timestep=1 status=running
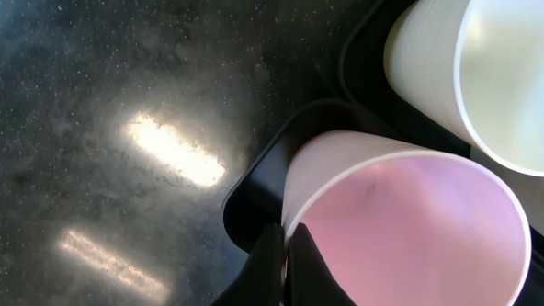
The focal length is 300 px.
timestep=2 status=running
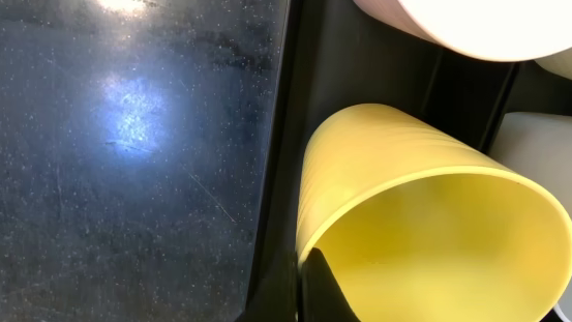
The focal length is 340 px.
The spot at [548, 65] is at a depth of 155mm.
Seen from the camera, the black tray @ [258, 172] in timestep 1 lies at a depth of 187mm.
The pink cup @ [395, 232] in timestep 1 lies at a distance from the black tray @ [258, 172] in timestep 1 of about 86mm.
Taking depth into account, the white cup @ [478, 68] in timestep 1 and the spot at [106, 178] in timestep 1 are 227mm apart.
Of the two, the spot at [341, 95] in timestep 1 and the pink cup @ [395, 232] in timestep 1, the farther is the spot at [341, 95] in timestep 1.
